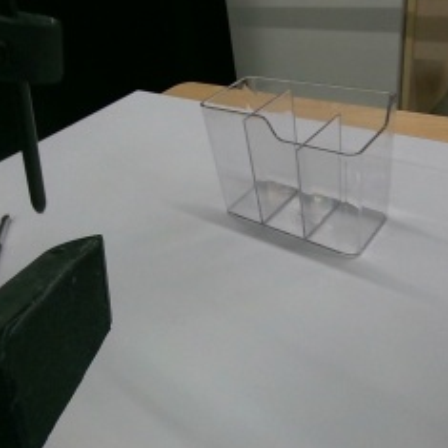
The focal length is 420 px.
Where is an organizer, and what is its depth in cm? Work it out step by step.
Location: (300, 199)
Endpoints: (214, 155), (390, 175)
Size in the image = √((390 − 214)² + (175 − 155)²) = 177 px
Actual size ≈ 13.3 cm
Depth = focal length × actual size ÷ size in the image = 420 × 13.3 ÷ 177 = 31.6 cm
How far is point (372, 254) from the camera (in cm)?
29.9
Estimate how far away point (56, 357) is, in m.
0.071
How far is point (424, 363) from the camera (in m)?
0.228
